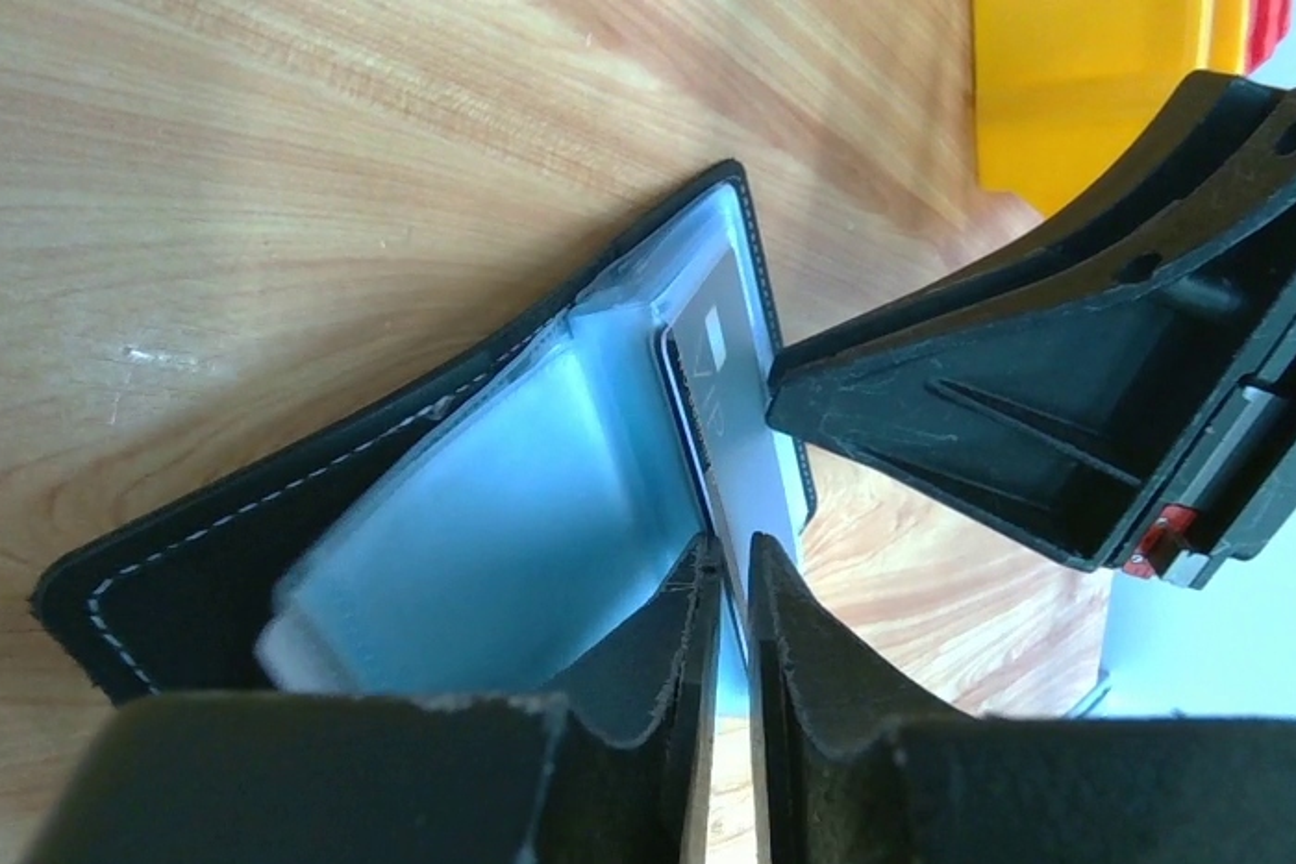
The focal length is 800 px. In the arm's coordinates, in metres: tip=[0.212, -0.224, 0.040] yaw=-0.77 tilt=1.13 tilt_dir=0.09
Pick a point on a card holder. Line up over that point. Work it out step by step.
Card holder: pixel (156, 600)
Going straight down, the gripper lands at: (599, 519)
Offset right in the picture ≈ -0.083 m
Offset up in the picture ≈ 0.005 m, after correcting for the viewing angle (in raw pixels, the point is below the landing spot)
Picture right, in the arm's axes = (cos(yaw), sin(yaw)) = (cos(-0.77), sin(-0.77)) = (0.718, -0.696)
Picture up, in the arm's axes = (-sin(yaw), cos(yaw)) = (0.696, 0.718)
Move = offset right * picture right + offset up * picture up = -0.083 * (0.718, -0.696) + 0.005 * (0.696, 0.718) = (-0.056, 0.061) m
Target = tip + move = (0.212, -0.224) + (-0.056, 0.061) = (0.156, -0.163) m
Distance to move = sqrt((-0.056)^2 + 0.061^2) = 0.083 m
Lined up before moving (within 0.02 m)? 0.083 >= 0.02, so no
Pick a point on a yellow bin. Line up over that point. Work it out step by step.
Yellow bin: pixel (1082, 60)
Going straight down, the gripper lands at: (599, 519)
Offset right in the picture ≈ 0.179 m
Offset up in the picture ≈ 0.134 m
Picture right, in the arm's axes = (cos(yaw), sin(yaw)) = (cos(-0.77), sin(-0.77)) = (0.718, -0.696)
Picture up, in the arm's axes = (-sin(yaw), cos(yaw)) = (0.696, 0.718)
Move = offset right * picture right + offset up * picture up = 0.179 * (0.718, -0.696) + 0.134 * (0.696, 0.718) = (0.222, -0.028) m
Target = tip + move = (0.212, -0.224) + (0.222, -0.028) = (0.434, -0.252) m
Distance to move = sqrt(0.222^2 + (-0.028)^2) = 0.224 m
Lined up before moving (within 0.02 m)? 0.224 >= 0.02, so no
